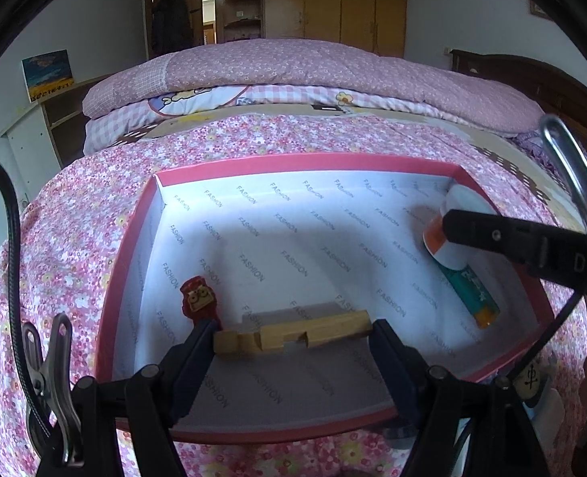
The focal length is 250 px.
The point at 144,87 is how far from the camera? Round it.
About 48 cm.

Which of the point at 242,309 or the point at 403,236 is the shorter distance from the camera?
The point at 242,309.

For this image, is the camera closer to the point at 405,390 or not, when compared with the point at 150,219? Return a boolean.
True

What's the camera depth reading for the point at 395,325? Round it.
About 13 cm.

